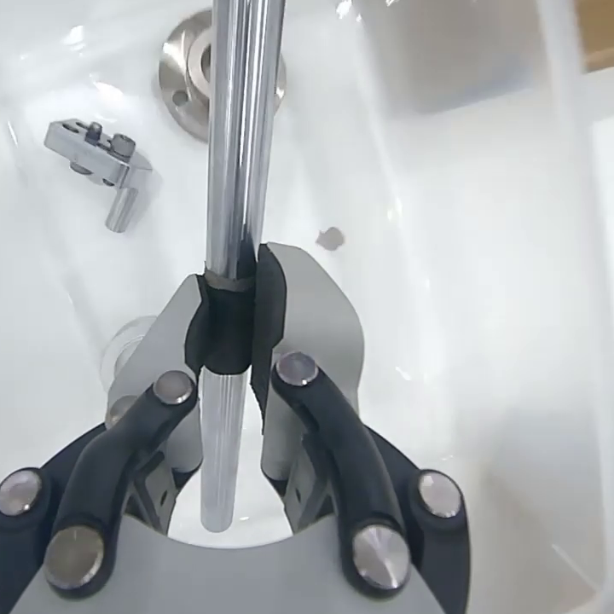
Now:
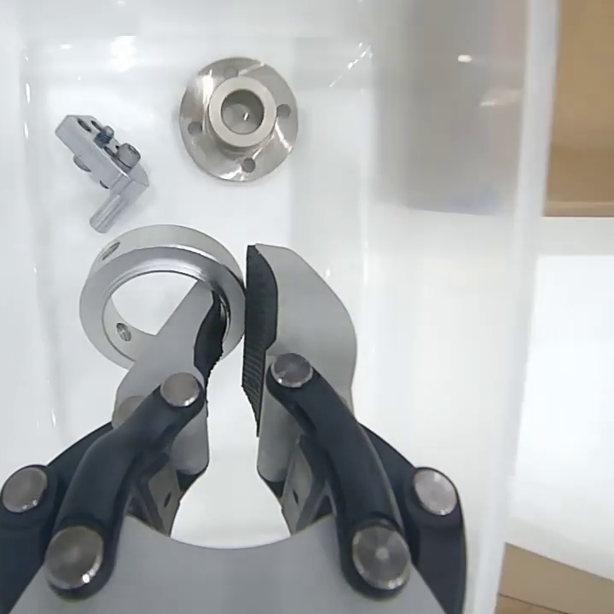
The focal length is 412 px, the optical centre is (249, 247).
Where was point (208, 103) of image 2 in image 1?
[186, 67]
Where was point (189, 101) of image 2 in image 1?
[167, 72]
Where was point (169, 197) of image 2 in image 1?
[175, 176]
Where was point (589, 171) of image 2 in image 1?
[608, 20]
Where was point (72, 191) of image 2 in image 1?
[79, 199]
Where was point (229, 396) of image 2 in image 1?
hidden
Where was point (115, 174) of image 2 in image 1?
[115, 167]
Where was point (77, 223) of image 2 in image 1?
[94, 230]
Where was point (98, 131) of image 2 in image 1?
[86, 130]
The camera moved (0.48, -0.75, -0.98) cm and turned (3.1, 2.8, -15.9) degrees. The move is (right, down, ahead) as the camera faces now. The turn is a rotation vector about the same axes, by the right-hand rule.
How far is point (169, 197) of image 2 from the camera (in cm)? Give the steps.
Same point in image 1: (175, 176)
Lens distortion: small
With the camera's turn undone = (175, 176) rotated by (-3.1, -2.8, 15.9) degrees = (174, 178)
Parallax in y = 178 - 197 = -19 px
Pixels from centre = 178 - 247 = -69 px
Depth = (focal length * move down - pixels from centre * move ahead) / parallax = (412 * (-0.75) - (-69) * (-0.98)) / (-19) = (-309 - 67.62) / (-19) = -376.62 / (-19) = 19.8 cm
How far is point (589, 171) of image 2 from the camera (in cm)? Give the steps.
Same point in image 1: (608, 20)
Lens distortion: too large to triangulate
Estimated depth: about 17.6 cm
